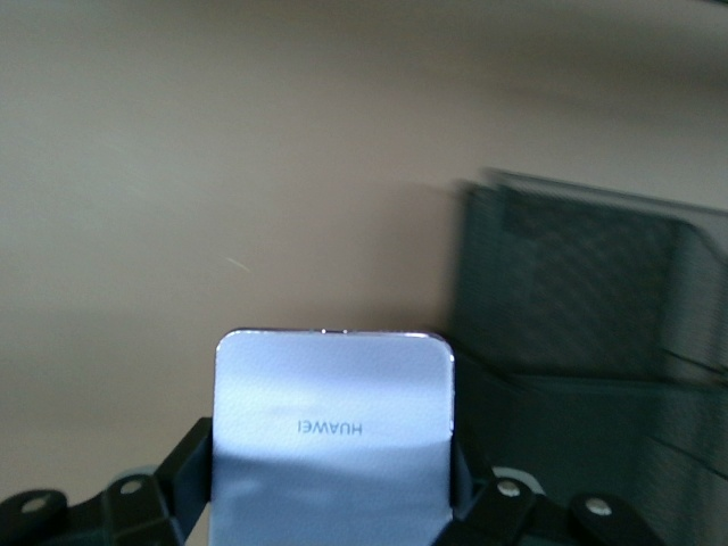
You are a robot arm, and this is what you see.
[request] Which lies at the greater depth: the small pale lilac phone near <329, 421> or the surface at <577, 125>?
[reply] the surface at <577, 125>
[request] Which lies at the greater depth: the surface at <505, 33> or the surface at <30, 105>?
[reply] the surface at <505, 33>
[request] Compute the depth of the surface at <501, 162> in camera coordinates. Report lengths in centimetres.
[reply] 40.5 centimeters
